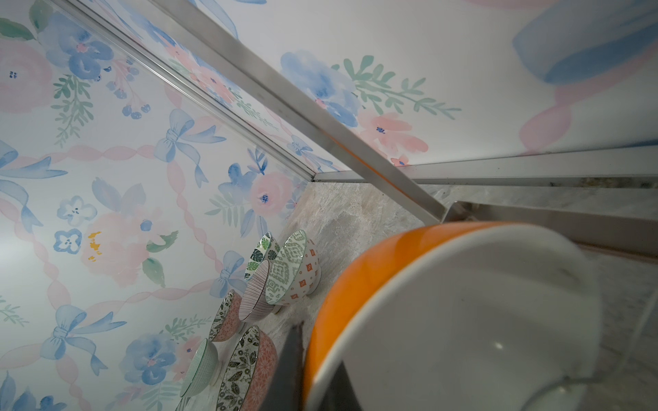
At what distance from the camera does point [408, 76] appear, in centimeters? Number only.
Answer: 21.4
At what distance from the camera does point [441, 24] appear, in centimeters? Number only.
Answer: 16.1
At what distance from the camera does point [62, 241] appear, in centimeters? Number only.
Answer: 57.4
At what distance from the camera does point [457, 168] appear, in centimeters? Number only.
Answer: 26.4
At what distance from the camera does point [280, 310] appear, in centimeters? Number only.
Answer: 44.0
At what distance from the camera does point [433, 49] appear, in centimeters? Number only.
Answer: 17.9
